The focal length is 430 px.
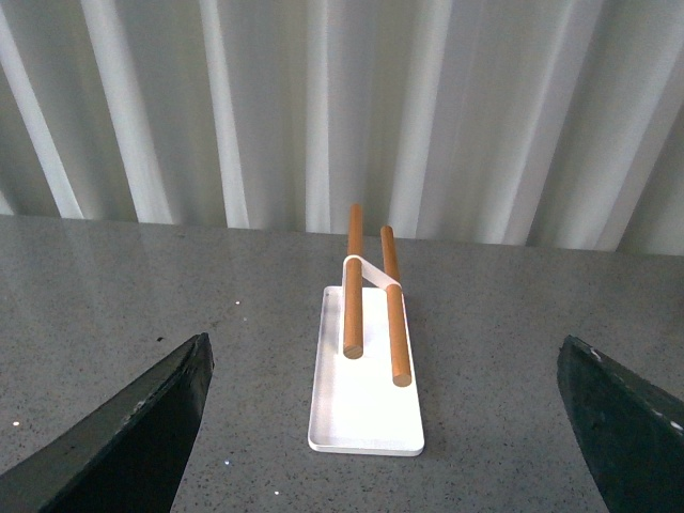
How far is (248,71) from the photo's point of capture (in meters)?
0.612

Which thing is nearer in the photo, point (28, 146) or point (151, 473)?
point (151, 473)

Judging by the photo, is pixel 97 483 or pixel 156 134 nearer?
pixel 97 483

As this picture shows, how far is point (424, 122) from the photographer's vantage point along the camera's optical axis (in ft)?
2.070

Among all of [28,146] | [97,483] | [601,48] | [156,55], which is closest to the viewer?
[97,483]

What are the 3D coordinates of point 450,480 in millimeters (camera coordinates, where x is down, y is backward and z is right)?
(189, -369, 95)

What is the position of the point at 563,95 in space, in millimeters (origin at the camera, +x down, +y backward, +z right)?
(-236, -594, 312)

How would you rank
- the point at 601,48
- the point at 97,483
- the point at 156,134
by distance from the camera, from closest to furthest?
the point at 97,483 < the point at 601,48 < the point at 156,134

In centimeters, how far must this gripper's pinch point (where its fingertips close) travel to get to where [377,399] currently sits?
36.0

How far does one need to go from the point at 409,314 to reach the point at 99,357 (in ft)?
1.239

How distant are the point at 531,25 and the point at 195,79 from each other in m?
0.484

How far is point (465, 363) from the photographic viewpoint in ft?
1.625

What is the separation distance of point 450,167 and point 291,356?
396mm

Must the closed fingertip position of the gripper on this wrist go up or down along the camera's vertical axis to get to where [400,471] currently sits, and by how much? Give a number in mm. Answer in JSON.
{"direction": "down", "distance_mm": 163}

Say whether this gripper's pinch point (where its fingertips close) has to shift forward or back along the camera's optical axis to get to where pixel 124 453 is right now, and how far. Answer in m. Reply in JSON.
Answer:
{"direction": "back", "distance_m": 0.035}

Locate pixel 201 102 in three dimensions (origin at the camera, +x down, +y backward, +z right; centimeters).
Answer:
(-25.2, -66.2, -21.9)

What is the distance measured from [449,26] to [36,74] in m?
0.592

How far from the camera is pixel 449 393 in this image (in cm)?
45.5

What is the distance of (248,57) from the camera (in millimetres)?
602

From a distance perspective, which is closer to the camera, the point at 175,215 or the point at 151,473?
the point at 151,473

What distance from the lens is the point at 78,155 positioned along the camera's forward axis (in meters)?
0.710

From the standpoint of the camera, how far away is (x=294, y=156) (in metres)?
0.708

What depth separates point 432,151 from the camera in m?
0.654

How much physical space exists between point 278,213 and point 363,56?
0.982 feet

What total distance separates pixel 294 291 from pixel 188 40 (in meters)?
0.394

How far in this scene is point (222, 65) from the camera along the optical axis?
59.1cm

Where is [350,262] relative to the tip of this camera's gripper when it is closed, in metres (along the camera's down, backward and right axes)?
(-0.022, -0.304, -0.001)
